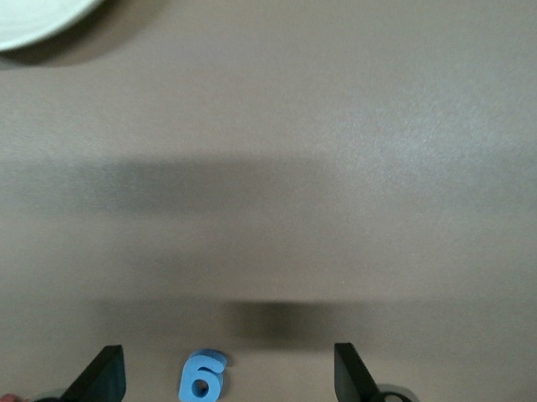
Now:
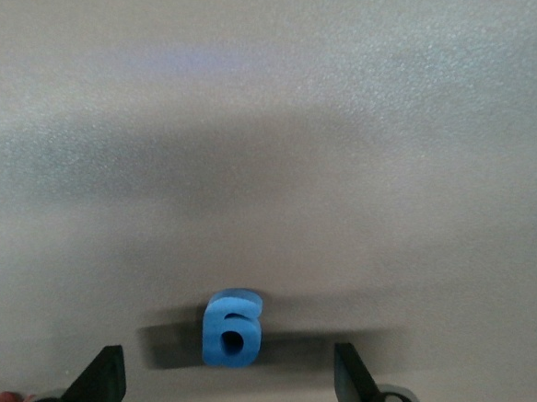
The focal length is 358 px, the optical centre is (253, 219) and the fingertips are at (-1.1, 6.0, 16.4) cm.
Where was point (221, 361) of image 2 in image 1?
[191, 399]
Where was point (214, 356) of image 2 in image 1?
[187, 395]
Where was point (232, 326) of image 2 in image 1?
[203, 376]
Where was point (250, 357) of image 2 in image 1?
[211, 400]
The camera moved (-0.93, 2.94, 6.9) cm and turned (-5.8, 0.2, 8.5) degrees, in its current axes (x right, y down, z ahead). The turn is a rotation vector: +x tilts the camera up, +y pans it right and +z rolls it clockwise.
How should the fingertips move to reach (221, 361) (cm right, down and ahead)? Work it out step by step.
Match in image 1: (191, 399)
Lens distortion: small
With the camera's turn undone = (191, 399) rotated by (5.8, -0.2, -8.5) degrees = (216, 363)
Shift in x = 216 − 221 = -5 px, too small to triangulate
Estimated depth ≈ 14.5 cm
Right of the camera = (x − centre x) × depth / focal length = (221 − 253) × 14.5 / 358 = -1.3 cm
Down from the camera = (y − centre y) × depth / focal length = (361 − 219) × 14.5 / 358 = 5.8 cm
Offset = (right, down, depth) − fingertips = (-1.3, 5.8, 14.5) − (-1.1, 6.0, 16.4) = (-0.2, -0.2, -1.9) cm
Between the fingers? yes
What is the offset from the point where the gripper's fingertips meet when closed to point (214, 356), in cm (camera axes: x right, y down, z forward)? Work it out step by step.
Match in image 1: (187, 395)
Lens distortion: small
With the camera's turn undone = (187, 395) rotated by (5.8, -0.2, -8.5) degrees = (212, 360)
Shift in y = 360 − 356 = 4 px, too small to triangulate
Estimated depth ≈ 14.5 cm
Right of the camera = (x − centre x) × depth / focal length = (214 − 253) × 14.5 / 358 = -1.6 cm
Down from the camera = (y − centre y) × depth / focal length = (356 − 219) × 14.5 / 358 = 5.5 cm
Offset = (right, down, depth) − fingertips = (-1.6, 5.5, 14.5) − (-1.1, 6.0, 16.4) = (-0.5, -0.5, -1.9) cm
Between the fingers? yes
